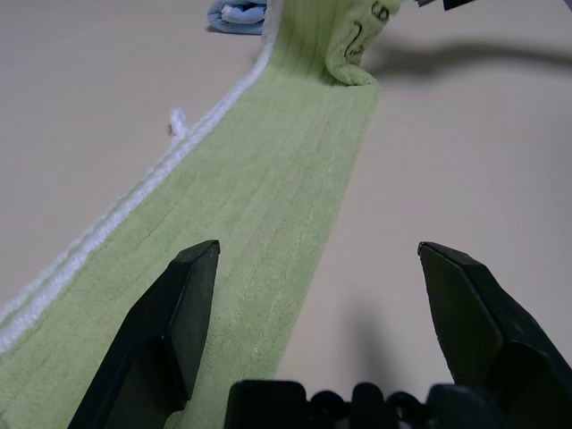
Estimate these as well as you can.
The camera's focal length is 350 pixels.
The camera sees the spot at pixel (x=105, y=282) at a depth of 0.176 meters.
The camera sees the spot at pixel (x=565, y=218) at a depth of 0.220 meters.
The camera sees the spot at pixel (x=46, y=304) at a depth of 0.172 meters.
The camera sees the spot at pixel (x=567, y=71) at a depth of 0.364 meters.
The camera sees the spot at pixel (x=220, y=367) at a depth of 0.151 meters.
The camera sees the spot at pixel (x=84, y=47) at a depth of 0.416 meters.
